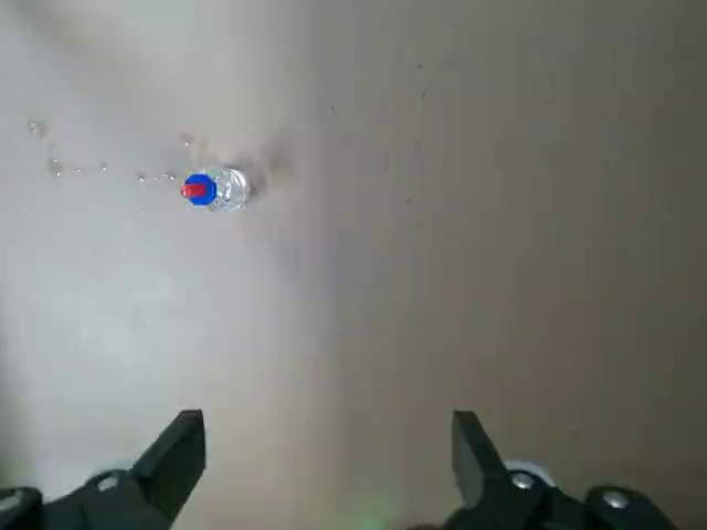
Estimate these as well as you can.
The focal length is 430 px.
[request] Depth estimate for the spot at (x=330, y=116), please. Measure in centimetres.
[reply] 55.7 cm
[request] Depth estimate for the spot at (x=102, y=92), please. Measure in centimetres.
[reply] 57.2 cm
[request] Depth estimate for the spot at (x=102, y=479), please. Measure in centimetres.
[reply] 9.7 cm
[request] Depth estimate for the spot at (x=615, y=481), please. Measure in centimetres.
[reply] 62.5 cm
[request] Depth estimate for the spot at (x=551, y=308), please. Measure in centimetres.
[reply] 58.5 cm
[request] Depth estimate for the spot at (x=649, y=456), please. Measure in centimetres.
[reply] 61.5 cm
